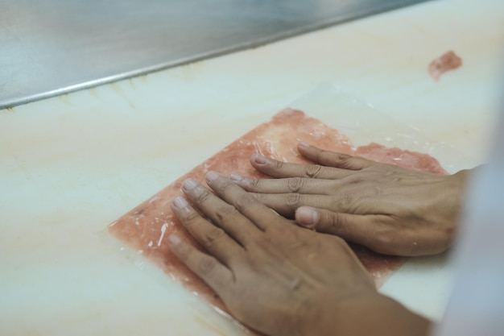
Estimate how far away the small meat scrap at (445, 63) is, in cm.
77.8
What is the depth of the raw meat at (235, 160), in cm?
64.5
